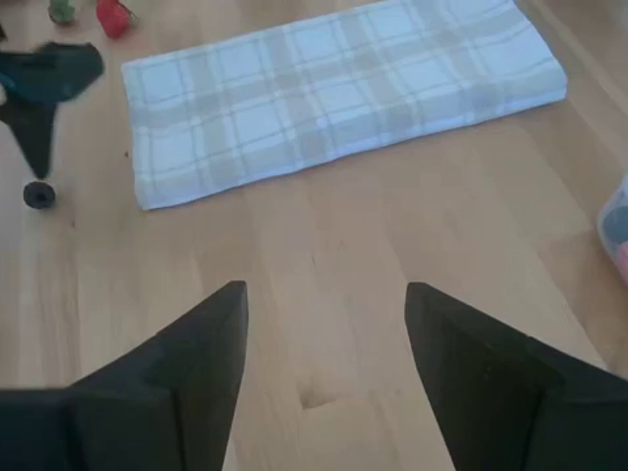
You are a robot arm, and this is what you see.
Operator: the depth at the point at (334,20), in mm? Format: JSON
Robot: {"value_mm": 407}
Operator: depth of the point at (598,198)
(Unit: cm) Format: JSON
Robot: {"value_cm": 32.3}
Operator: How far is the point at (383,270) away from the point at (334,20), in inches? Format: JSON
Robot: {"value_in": 10.1}
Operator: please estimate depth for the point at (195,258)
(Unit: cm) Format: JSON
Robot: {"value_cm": 32.0}
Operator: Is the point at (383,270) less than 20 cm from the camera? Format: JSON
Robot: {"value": false}
